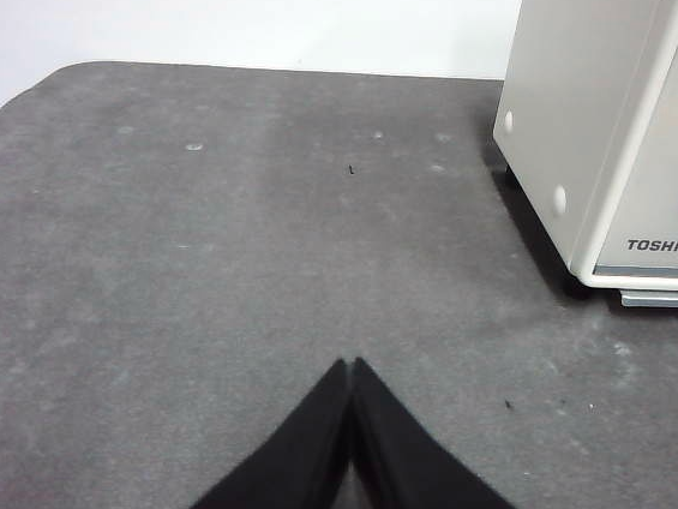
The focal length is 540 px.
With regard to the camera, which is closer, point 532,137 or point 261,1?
point 532,137

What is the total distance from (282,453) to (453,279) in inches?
11.03

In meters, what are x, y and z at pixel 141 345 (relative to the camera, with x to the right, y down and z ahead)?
(-0.105, 0.048, 0.293)

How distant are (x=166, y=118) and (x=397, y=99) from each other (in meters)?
0.262

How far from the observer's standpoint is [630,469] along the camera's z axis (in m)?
0.241

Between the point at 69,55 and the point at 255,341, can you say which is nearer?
the point at 255,341

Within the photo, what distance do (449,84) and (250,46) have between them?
0.259 meters

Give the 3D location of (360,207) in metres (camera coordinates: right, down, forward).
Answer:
(0.017, -0.037, 0.425)

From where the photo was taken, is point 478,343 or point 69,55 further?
point 69,55

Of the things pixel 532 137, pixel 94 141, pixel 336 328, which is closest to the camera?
pixel 336 328

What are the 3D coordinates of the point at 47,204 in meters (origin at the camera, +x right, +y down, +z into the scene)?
(-0.213, -0.037, 0.406)

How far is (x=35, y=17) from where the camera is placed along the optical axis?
0.669m

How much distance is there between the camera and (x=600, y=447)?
0.823 feet

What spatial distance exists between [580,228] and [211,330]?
21.2 centimetres

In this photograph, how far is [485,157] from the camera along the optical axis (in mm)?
512

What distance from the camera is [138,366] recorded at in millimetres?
281

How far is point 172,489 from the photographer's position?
227mm

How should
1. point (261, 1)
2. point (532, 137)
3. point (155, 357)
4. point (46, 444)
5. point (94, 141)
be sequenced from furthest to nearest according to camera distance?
point (261, 1) > point (94, 141) > point (532, 137) > point (155, 357) > point (46, 444)

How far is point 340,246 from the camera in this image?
0.377 m

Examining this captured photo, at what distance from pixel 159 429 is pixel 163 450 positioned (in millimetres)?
12

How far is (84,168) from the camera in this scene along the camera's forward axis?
17.96 inches

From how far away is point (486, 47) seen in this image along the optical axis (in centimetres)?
69.3

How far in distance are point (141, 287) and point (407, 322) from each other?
161mm
